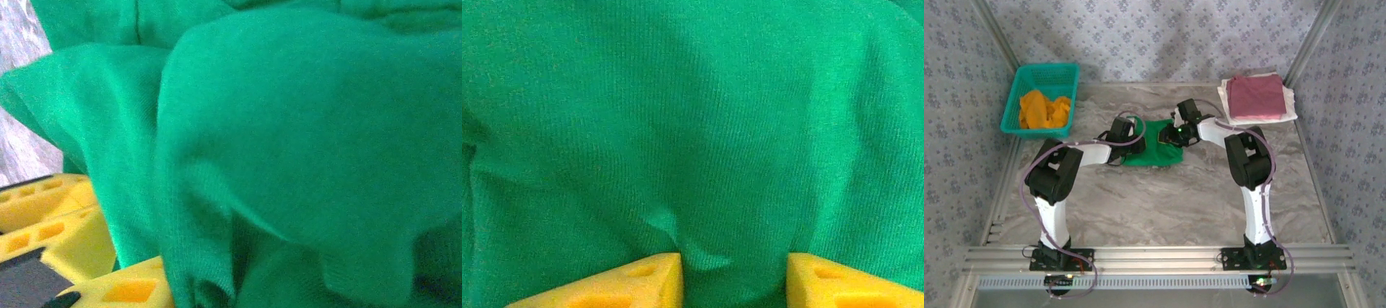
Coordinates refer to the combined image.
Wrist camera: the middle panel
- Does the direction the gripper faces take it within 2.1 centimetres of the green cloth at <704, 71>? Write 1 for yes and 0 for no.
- 0
